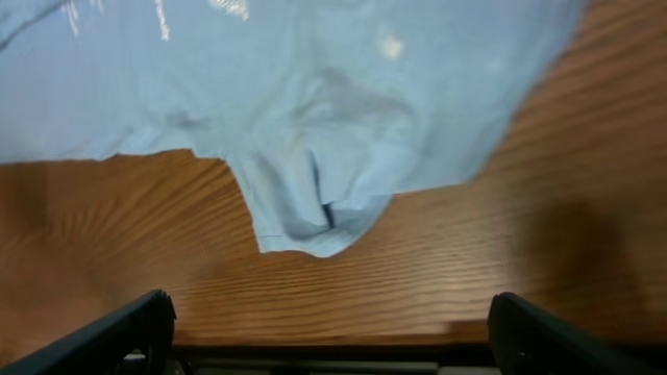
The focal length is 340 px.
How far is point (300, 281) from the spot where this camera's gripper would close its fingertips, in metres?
0.223

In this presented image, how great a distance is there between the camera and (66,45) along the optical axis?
1.131 ft

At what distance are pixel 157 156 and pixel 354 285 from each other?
0.232 metres

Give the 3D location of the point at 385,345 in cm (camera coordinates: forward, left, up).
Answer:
(29.1, -4.7, -13.8)

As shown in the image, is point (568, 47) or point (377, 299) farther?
point (377, 299)

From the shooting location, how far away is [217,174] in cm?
31.3

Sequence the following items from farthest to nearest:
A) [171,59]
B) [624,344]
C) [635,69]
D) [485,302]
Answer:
1. [171,59]
2. [485,302]
3. [624,344]
4. [635,69]

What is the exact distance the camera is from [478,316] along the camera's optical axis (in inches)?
9.77

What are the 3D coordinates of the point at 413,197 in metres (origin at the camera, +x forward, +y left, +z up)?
(0.243, -0.059, -0.008)

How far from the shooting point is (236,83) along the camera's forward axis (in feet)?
0.900

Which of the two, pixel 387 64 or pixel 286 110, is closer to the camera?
pixel 387 64

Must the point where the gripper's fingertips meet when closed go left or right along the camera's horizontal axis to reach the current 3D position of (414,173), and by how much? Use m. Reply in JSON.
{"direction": "right", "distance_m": 0.058}

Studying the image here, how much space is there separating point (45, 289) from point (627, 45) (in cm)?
75.7

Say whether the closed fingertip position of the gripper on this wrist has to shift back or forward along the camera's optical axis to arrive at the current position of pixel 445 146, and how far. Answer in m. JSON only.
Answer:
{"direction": "forward", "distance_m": 0.127}

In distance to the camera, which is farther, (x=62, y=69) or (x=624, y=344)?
(x=62, y=69)

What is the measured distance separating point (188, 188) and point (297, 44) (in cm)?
18.1

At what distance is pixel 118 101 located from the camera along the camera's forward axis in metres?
0.337

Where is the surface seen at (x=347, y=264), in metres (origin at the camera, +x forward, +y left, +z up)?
(0.283, -0.014, -0.065)

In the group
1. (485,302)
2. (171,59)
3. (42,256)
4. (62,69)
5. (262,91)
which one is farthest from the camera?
(42,256)

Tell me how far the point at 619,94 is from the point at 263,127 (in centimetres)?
23.0

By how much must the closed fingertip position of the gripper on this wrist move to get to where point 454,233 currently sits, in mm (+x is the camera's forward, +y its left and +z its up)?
(143, -88, 1)

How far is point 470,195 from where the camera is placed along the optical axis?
22.5 centimetres

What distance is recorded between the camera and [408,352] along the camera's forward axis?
0.905 ft

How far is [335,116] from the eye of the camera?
0.813 ft

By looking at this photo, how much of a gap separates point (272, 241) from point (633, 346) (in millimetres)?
255

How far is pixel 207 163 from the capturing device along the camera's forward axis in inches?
12.33
